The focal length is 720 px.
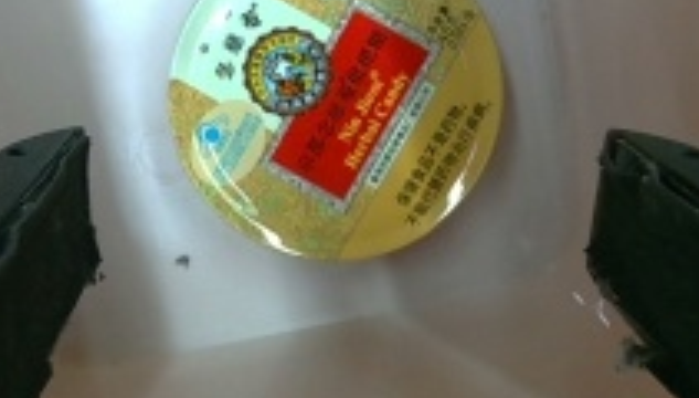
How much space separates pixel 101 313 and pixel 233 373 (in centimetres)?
3.6

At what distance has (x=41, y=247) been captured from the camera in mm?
79

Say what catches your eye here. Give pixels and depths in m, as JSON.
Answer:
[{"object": "tin", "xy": [336, 91], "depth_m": 0.148}]

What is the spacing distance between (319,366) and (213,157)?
2.59 inches

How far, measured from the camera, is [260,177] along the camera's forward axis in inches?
5.91

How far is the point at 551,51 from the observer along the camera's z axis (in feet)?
0.570

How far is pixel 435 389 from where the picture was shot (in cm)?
19.2

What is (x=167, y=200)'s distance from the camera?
0.570 ft

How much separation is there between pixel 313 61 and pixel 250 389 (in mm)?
84

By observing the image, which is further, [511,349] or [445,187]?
[511,349]

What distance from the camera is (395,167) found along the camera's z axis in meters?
0.152

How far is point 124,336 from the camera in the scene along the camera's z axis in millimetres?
180

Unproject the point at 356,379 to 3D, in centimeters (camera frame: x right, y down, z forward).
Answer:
(0.1, 4.5, 18.8)

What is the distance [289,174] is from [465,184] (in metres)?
0.037

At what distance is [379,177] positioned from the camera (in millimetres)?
153

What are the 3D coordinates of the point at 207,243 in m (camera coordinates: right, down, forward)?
(-0.035, 0.011, 0.177)

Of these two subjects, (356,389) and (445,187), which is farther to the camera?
(356,389)

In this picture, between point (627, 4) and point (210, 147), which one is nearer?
point (210, 147)
